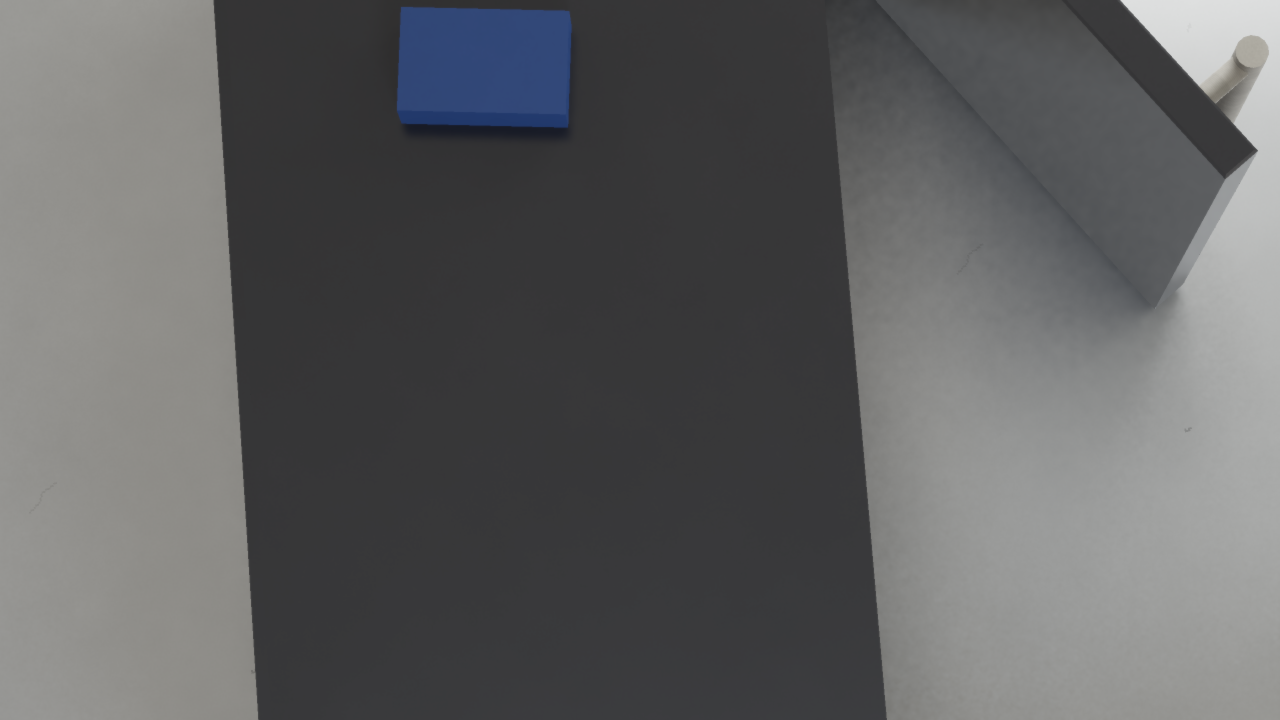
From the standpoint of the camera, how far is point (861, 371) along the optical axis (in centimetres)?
158.0

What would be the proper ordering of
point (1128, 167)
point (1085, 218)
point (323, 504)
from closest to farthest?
point (323, 504)
point (1128, 167)
point (1085, 218)

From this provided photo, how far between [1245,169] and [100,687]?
0.473 metres

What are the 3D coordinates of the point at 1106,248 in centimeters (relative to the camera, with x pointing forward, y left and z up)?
(157.3, -17.1, 4.1)

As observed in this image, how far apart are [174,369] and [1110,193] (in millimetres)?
353

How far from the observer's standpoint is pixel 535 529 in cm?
133.5

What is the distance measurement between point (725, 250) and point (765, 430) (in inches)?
2.31

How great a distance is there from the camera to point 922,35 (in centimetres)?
157.5

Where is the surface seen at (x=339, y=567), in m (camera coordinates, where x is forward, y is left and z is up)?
(1.334, 0.094, -0.065)

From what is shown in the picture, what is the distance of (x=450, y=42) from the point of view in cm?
134.1

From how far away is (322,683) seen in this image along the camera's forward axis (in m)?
1.328

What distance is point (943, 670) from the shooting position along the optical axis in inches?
61.47

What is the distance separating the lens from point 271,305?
134.8 centimetres

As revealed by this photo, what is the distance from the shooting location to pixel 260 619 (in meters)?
1.332

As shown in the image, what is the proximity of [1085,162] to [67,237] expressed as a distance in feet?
1.253

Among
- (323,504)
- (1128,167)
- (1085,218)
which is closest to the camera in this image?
(323,504)

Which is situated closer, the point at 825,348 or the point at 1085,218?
the point at 825,348

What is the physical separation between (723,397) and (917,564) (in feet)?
0.814

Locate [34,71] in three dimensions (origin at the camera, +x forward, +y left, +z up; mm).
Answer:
(1606, 227, 108)

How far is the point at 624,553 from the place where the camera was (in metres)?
1.333

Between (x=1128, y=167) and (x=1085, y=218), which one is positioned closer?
(x=1128, y=167)

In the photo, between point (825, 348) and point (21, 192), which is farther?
point (21, 192)

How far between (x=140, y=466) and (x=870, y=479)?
0.269 metres
